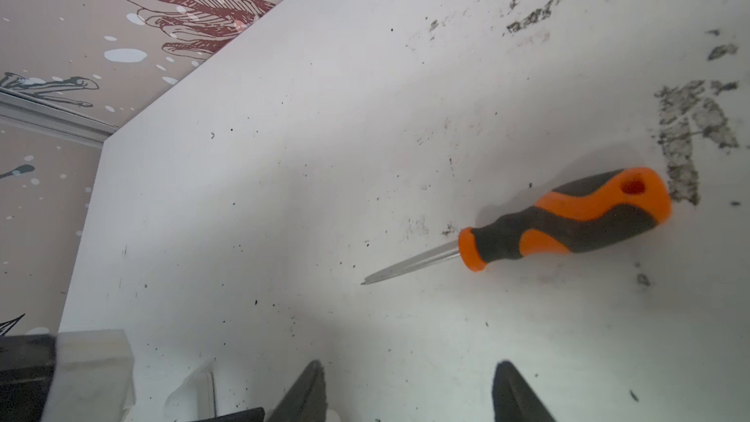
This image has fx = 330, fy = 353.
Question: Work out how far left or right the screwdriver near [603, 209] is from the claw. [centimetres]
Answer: I'd say 7.2 cm right.

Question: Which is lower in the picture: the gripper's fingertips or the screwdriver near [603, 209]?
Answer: In the picture, the gripper's fingertips appear lower than the screwdriver near [603, 209].

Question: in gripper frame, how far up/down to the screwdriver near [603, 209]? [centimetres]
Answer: Move the gripper 2.8 cm up.

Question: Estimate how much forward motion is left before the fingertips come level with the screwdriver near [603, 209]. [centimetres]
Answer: About 4.1 cm, forward only.

